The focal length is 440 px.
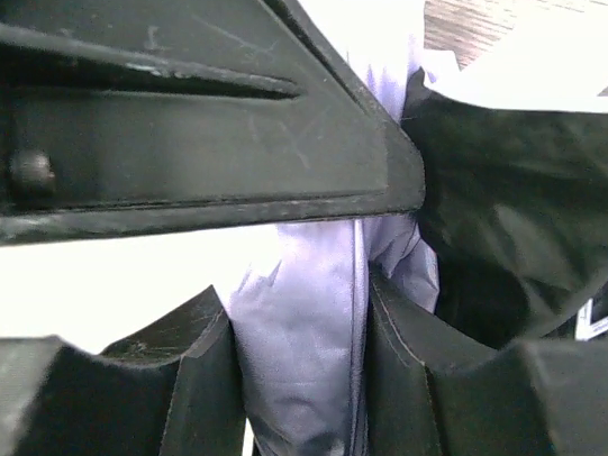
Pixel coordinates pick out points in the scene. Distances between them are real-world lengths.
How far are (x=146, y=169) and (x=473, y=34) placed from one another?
14.1cm

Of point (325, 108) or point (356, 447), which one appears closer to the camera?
point (325, 108)

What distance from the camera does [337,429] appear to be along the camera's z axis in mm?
114

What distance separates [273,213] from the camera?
73 mm

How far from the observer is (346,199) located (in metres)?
0.084

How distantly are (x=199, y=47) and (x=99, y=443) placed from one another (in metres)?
0.055

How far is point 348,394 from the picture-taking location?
0.112m

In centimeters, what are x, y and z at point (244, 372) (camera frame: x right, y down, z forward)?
(-1.5, 3.6, 11.1)

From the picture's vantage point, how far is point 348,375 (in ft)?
0.361

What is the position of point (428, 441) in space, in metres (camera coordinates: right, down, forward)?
(0.018, 0.031, 0.063)

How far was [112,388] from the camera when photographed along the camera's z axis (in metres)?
0.047

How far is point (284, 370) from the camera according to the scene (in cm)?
10.8

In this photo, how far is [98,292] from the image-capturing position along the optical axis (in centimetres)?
22.5

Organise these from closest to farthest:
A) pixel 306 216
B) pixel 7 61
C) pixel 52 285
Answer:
pixel 7 61 → pixel 306 216 → pixel 52 285

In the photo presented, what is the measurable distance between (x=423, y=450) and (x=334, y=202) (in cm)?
4.3

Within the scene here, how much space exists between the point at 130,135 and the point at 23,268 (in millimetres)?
237

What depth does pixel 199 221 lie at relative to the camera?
0.212 feet

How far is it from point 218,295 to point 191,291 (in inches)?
3.84

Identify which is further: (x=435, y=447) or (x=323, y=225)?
(x=323, y=225)

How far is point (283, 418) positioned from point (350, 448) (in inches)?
0.77

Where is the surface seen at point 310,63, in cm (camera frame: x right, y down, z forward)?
(0.1, -3.0, 7.9)

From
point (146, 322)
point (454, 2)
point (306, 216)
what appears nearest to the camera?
point (306, 216)

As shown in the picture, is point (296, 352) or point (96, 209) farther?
point (296, 352)
